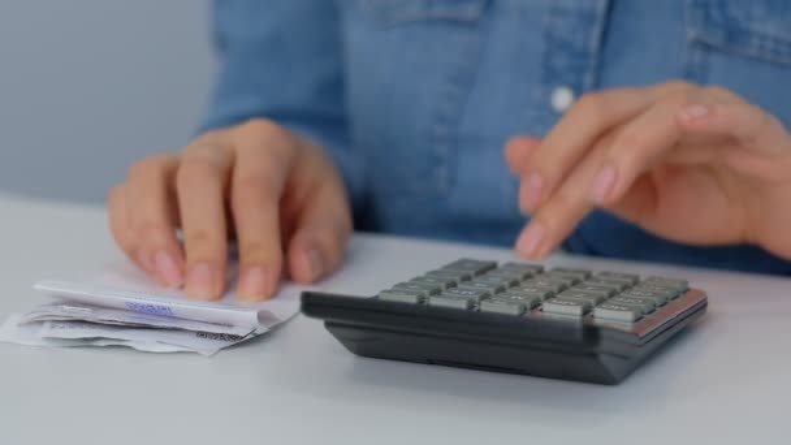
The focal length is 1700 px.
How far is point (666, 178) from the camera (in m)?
0.74
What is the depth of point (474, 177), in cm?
91.8
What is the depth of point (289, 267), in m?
0.71
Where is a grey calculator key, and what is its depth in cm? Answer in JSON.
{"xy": [470, 266], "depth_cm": 65.6}
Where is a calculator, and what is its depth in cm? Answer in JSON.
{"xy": [517, 318], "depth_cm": 54.1}
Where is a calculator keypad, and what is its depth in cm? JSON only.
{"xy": [539, 290], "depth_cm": 60.8}
